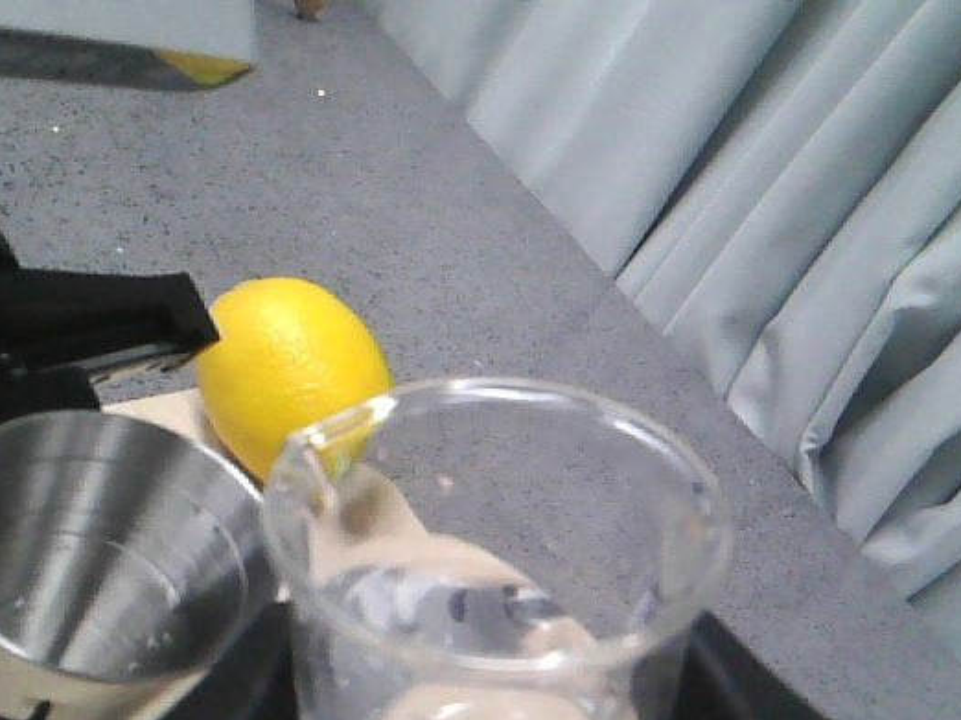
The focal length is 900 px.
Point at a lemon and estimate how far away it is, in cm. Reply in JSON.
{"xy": [297, 358], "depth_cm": 29.6}
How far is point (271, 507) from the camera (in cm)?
10.1
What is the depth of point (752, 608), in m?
0.47
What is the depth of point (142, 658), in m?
0.15
